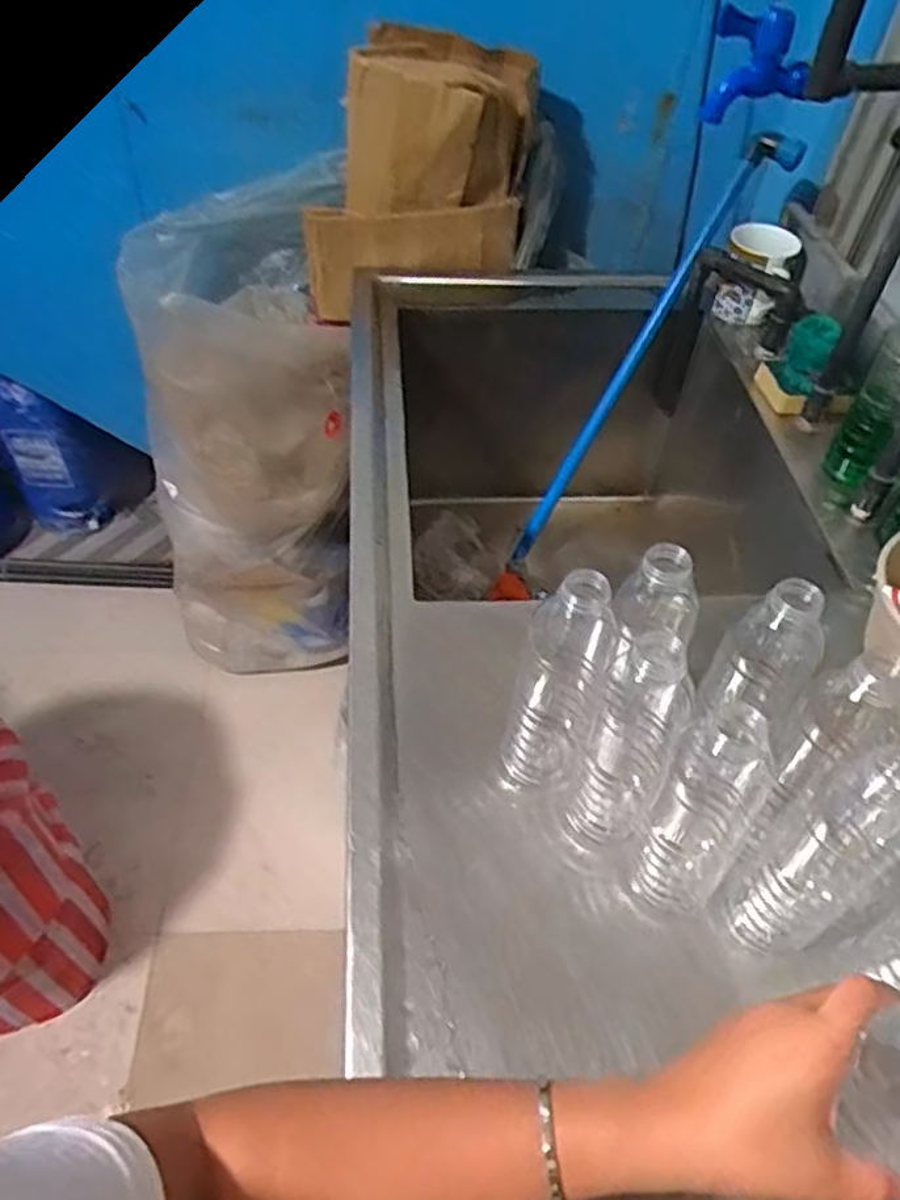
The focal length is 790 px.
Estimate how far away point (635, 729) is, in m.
0.502
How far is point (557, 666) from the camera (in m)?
0.529
